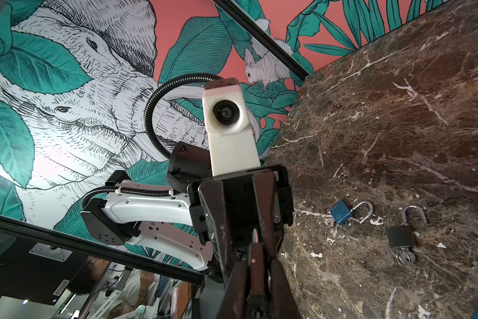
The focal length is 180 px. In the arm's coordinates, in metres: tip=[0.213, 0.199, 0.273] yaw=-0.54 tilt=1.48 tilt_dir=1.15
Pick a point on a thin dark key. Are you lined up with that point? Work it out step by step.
Thin dark key: pixel (256, 268)
Spot straight below the gripper: below the picture
Offset right in the picture ~ 0.011 m
Offset up in the picture ~ -0.005 m, ignoring height (the point only appears above the landing spot because of the viewpoint)
Picture right, in the arm's axes = (cos(yaw), sin(yaw)) = (cos(-0.54), sin(-0.54)) = (0.858, -0.514)
Picture up, in the arm's axes = (-sin(yaw), cos(yaw)) = (0.514, 0.858)
Move = offset right * picture right + offset up * picture up = 0.011 * (0.858, -0.514) + (-0.005) * (0.514, 0.858) = (0.007, -0.010) m
Goal = tip + move = (0.213, 0.199) + (0.007, -0.010) = (0.220, 0.189) m
Length of the move = sqrt(0.007**2 + (-0.010)**2) = 0.012 m
Lined up (within 0.02 m)? 0.012 < 0.02, so yes
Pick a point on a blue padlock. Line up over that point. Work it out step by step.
Blue padlock: pixel (341, 215)
Spot straight below the gripper: below the picture
Offset right in the picture ~ -0.040 m
Offset up in the picture ~ 0.191 m
Picture right, in the arm's axes = (cos(yaw), sin(yaw)) = (cos(-0.54), sin(-0.54)) = (0.858, -0.514)
Picture up, in the arm's axes = (-sin(yaw), cos(yaw)) = (0.514, 0.858)
Move = offset right * picture right + offset up * picture up = -0.040 * (0.858, -0.514) + 0.191 * (0.514, 0.858) = (0.064, 0.184) m
Goal = tip + move = (0.213, 0.199) + (0.064, 0.184) = (0.277, 0.383) m
Length of the move = sqrt(0.064**2 + 0.184**2) = 0.195 m
Lined up before the move (within 0.02 m)? 0.195 >= 0.02, so no
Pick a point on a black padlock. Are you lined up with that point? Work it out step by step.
Black padlock: pixel (400, 237)
Spot straight below the gripper: below the picture
Offset right in the picture ~ 0.024 m
Offset up in the picture ~ 0.109 m
Picture right, in the arm's axes = (cos(yaw), sin(yaw)) = (cos(-0.54), sin(-0.54)) = (0.858, -0.514)
Picture up, in the arm's axes = (-sin(yaw), cos(yaw)) = (0.514, 0.858)
Move = offset right * picture right + offset up * picture up = 0.024 * (0.858, -0.514) + 0.109 * (0.514, 0.858) = (0.077, 0.081) m
Goal = tip + move = (0.213, 0.199) + (0.077, 0.081) = (0.290, 0.280) m
Length of the move = sqrt(0.077**2 + 0.081**2) = 0.112 m
Lined up (within 0.02 m)? 0.112 >= 0.02, so no
